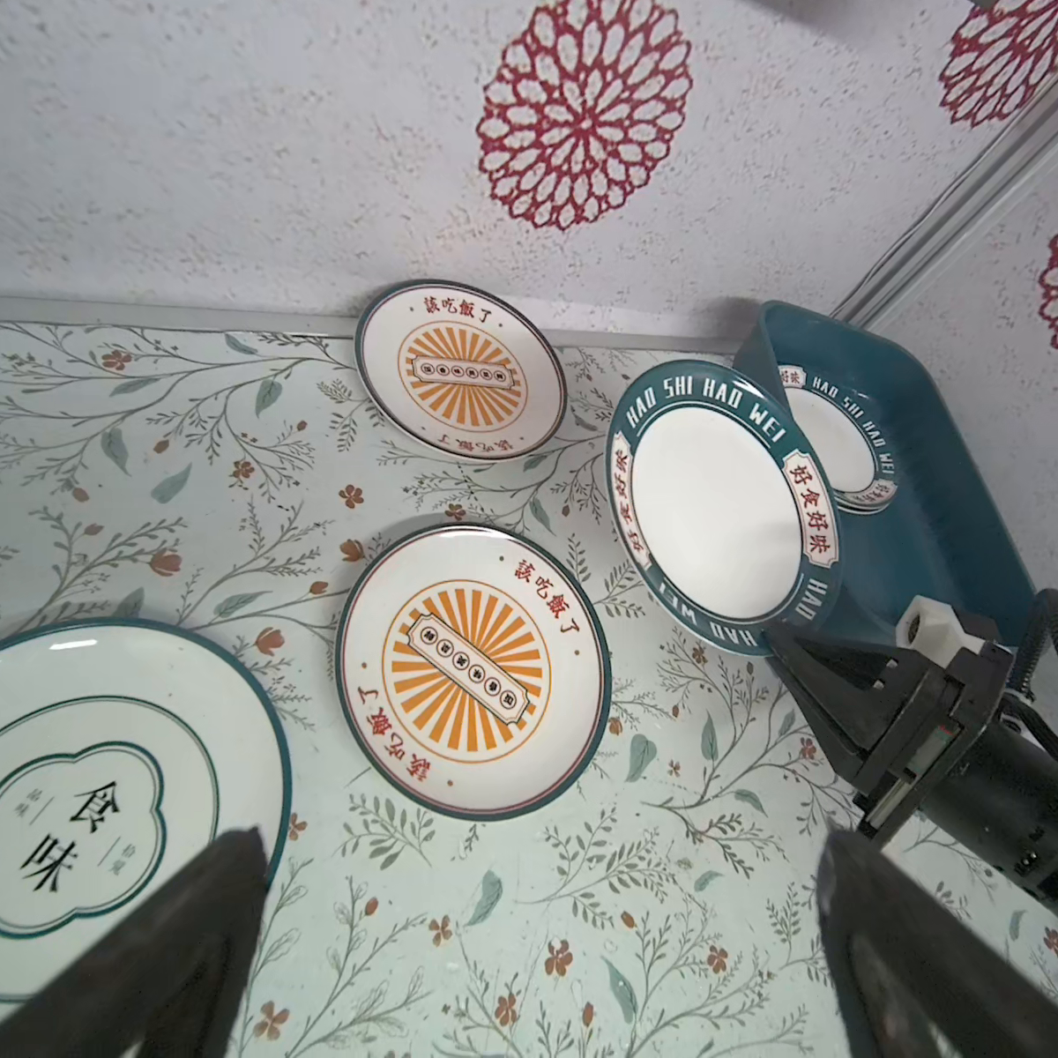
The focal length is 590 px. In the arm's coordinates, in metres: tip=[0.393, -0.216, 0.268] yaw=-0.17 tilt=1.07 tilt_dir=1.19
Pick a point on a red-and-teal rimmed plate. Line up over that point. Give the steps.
Red-and-teal rimmed plate: at (474, 674)
Spot straight below the gripper: (345, 911)
Error right in the picture: about 0.059 m
Error up in the picture: about 0.122 m
Picture right, in the arm's axes = (cos(yaw), sin(yaw)) = (cos(-0.17), sin(-0.17)) = (0.986, -0.169)
Picture up, in the arm's axes = (-sin(yaw), cos(yaw)) = (0.169, 0.986)
Move = error right * picture right + error up * picture up = 0.059 * (0.986, -0.169) + 0.122 * (0.169, 0.986) = (0.079, 0.110) m
New position = tip + move = (0.393, -0.216) + (0.079, 0.110) = (0.472, -0.106) m
Length of the move = sqrt(0.079^2 + 0.110^2) = 0.135 m
Already lined up (within 0.02 m)? 0.135 >= 0.02, so no
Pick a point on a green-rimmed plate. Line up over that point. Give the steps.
Green-rimmed plate: at (33, 791)
Spot straight below the gripper: (345, 911)
Error right in the picture: about -0.149 m
Error up in the picture: about 0.044 m
Picture right, in the arm's axes = (cos(yaw), sin(yaw)) = (cos(-0.17), sin(-0.17)) = (0.986, -0.169)
Picture up, in the arm's axes = (-sin(yaw), cos(yaw)) = (0.169, 0.986)
Move = error right * picture right + error up * picture up = -0.149 * (0.986, -0.169) + 0.044 * (0.169, 0.986) = (-0.139, 0.069) m
New position = tip + move = (0.393, -0.216) + (-0.139, 0.069) = (0.254, -0.147) m
Length of the move = sqrt((-0.139)^2 + 0.069^2) = 0.155 m
Already lined up (within 0.02 m)? 0.155 >= 0.02, so no
